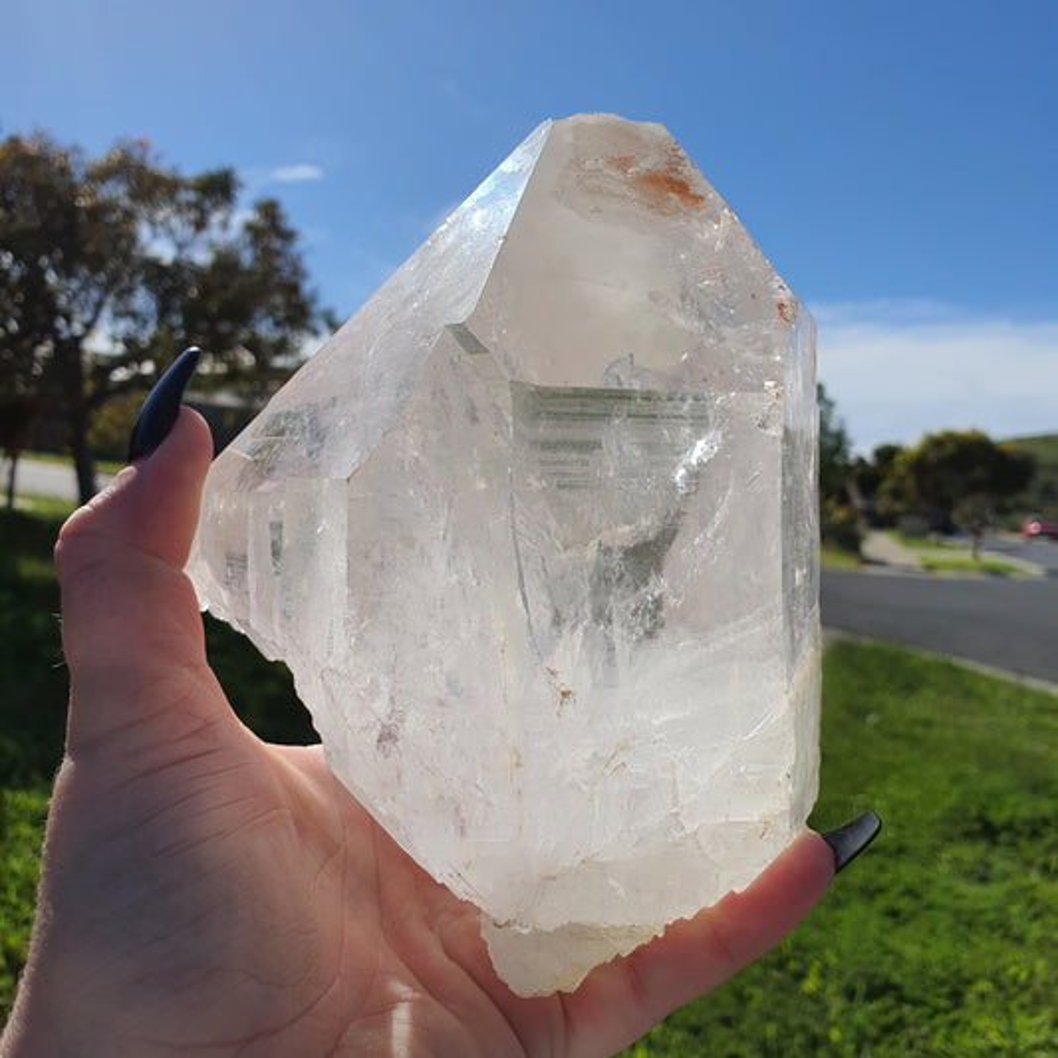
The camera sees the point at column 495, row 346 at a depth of 8.7 inches.
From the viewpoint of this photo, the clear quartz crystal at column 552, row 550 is 8.8 inches away.
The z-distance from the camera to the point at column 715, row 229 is 9.5 inches.
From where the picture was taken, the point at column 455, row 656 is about 8.7 inches away.
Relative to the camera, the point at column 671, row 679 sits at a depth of 9.0 inches.
